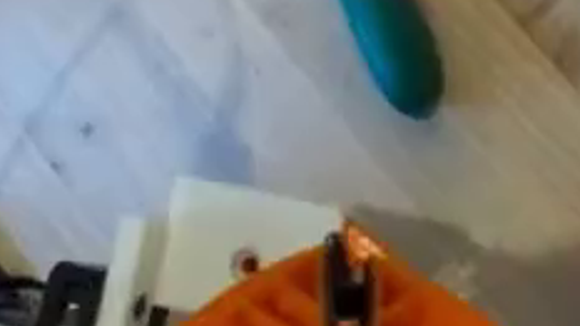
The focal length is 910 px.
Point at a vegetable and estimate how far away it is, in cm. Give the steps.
Position in the image: (387, 26)
Edges: (354, 41), (421, 12)
Size in pixels = √((421 − 354)² + (41 − 12)²) = 73 px
True size ≈ 3.2 cm
Depth = focal length × true size ÷ size in pixels = 910 × 3.2 ÷ 73 = 39.9 cm
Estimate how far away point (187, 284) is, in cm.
26.4
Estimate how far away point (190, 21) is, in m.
0.464
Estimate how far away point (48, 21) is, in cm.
48.7
